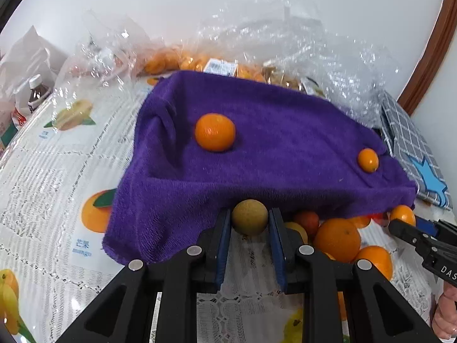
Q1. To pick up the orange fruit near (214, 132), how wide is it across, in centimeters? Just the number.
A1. 3.9

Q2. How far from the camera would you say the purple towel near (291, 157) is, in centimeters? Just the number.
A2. 22.0

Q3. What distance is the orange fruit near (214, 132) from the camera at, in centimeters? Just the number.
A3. 17.7

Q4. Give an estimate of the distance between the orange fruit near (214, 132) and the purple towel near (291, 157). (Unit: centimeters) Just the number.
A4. 9.5

